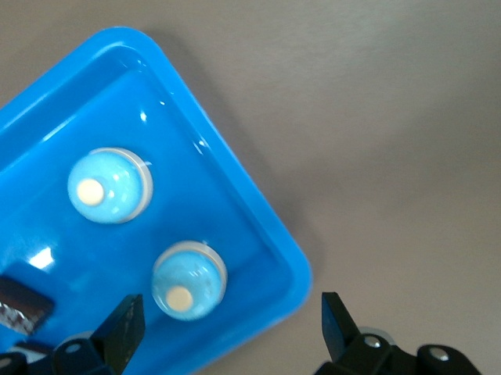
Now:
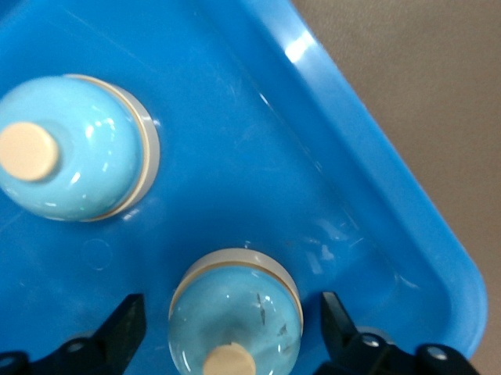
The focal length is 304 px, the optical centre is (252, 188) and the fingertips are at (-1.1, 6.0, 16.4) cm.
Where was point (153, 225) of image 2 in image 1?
[149, 225]
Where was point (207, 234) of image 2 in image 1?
[177, 231]
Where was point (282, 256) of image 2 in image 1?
[218, 247]
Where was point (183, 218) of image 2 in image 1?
[166, 221]
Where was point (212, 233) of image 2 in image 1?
[180, 230]
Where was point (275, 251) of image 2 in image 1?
[213, 244]
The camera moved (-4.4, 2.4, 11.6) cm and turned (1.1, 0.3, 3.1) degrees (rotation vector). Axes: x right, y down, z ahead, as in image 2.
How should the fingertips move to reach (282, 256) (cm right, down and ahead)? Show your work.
In image 1: (218, 247)
Lens distortion: small
Corrected for the turn = (218, 247) rotated by (-1.1, -0.3, -3.1) degrees = (220, 255)
Disparity in x = 220 - 282 = -62 px
Pixels from centre = 220 - 252 = -32 px
Depth = (focal length × move right - pixels from centre × move ahead) / disparity = (304 × (-4.4) - (-32) × 11.6) / (-62) = (-1337.6 - (-371.2)) / (-62) = -966.4 / (-62) = 15.6 cm
Right of the camera = (x - centre x) × depth / focal length = (282 - 252) × 15.6 / 304 = 1.5 cm
Down from the camera = (y - centre y) × depth / focal length = (256 - 188) × 15.6 / 304 = 3.5 cm
Offset = (right, down, depth) - fingertips = (1.5, 3.5, 15.6) - (-1.1, 6.0, 16.4) = (2.6, -2.5, -0.8) cm
If I closed now, would that point be between the fingertips? no
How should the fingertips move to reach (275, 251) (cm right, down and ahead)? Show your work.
In image 1: (213, 244)
Lens distortion: small
Corrected for the turn = (213, 244) rotated by (-1.1, -0.3, -3.1) degrees = (214, 252)
Disparity in x = 214 - 275 = -61 px
Pixels from centre = 214 - 252 = -38 px
Depth = (focal length × move right - pixels from centre × move ahead) / disparity = (304 × (-4.4) - (-38) × 11.6) / (-61) = (-1337.6 - (-440.8)) / (-61) = -896.8 / (-61) = 14.7 cm
Right of the camera = (x - centre x) × depth / focal length = (275 - 252) × 14.7 / 304 = 1.1 cm
Down from the camera = (y - centre y) × depth / focal length = (251 - 188) × 14.7 / 304 = 3.0 cm
Offset = (right, down, depth) - fingertips = (1.1, 3.0, 14.7) - (-1.1, 6.0, 16.4) = (2.2, -3.0, -1.7) cm
If I closed now, would that point be between the fingertips? no
